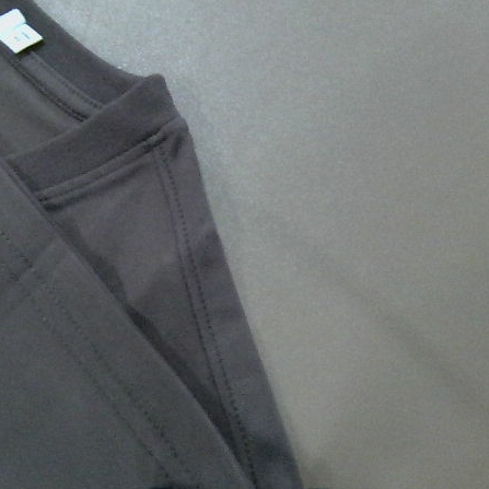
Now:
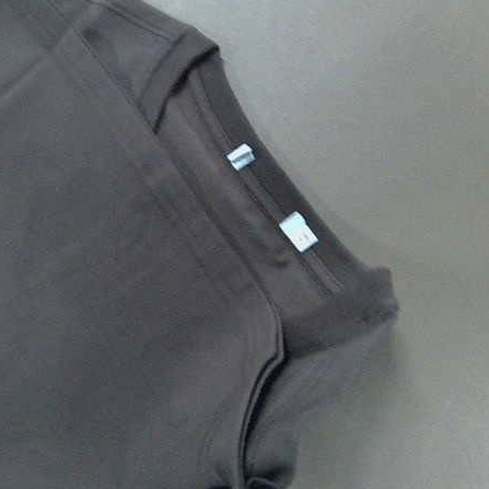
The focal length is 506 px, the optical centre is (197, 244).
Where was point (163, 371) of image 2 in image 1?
out of view
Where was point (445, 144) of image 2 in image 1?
out of view
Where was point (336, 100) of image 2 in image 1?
[312, 173]
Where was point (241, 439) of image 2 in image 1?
out of view
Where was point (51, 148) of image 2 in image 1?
out of view
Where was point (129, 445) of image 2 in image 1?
out of view
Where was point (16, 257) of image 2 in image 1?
out of view
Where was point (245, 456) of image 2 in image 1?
out of view
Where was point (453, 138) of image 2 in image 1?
out of view
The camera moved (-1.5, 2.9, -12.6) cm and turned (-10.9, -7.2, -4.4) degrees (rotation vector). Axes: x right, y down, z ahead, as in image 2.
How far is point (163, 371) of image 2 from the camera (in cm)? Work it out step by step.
In image 1: out of view, so can't triangulate
Depth by eye: about 28.8 cm
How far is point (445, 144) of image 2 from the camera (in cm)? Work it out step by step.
In image 1: out of view, so can't triangulate
Depth by eye: about 27.4 cm
